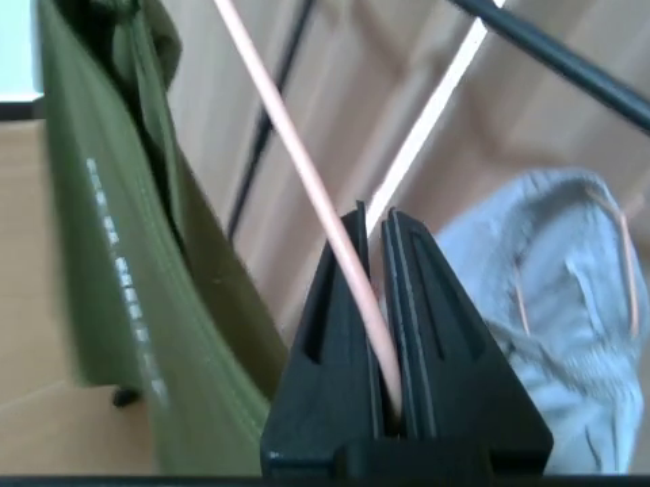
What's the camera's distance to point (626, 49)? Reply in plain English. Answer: In this image, the depth of point (626, 49) is roughly 47.6 cm.
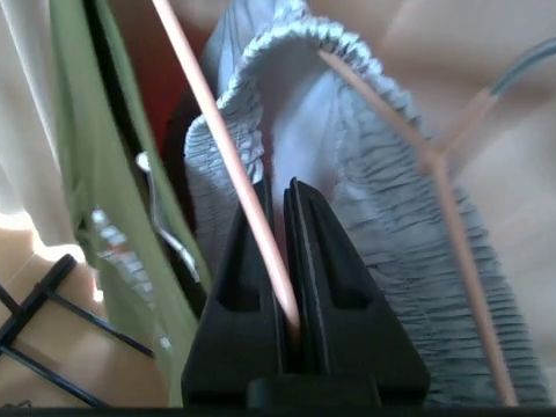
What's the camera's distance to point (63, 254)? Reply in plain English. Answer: In this image, the depth of point (63, 254) is roughly 101.6 cm.
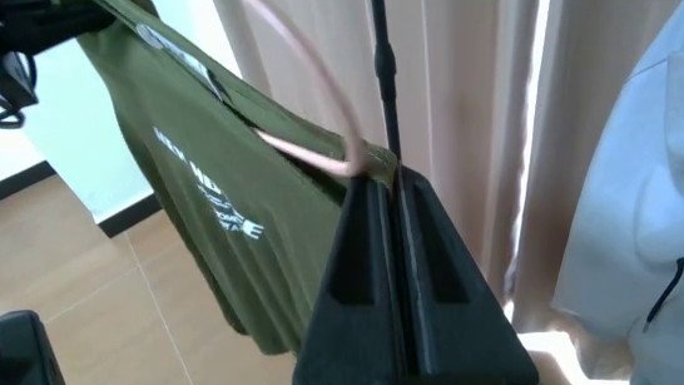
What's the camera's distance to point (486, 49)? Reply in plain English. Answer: In this image, the depth of point (486, 49) is roughly 65.2 cm.
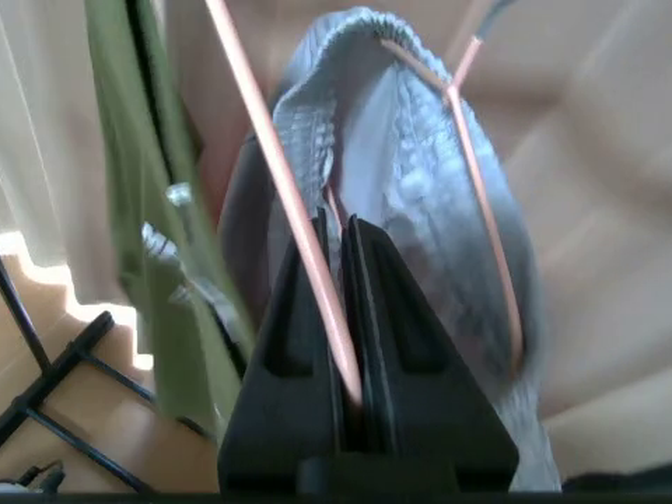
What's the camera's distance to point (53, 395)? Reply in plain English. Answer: In this image, the depth of point (53, 395) is roughly 96.7 cm.
